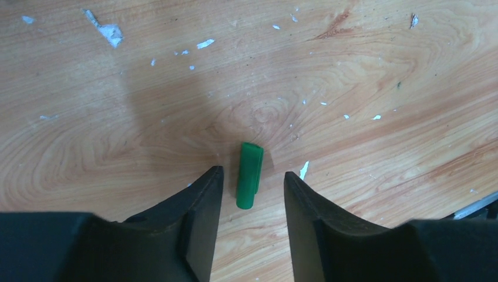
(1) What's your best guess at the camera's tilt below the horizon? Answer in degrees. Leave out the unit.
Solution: 62
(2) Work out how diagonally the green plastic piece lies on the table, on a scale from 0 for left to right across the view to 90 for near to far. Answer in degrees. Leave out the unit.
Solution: 84
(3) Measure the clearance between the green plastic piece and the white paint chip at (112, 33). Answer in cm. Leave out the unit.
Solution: 7.8
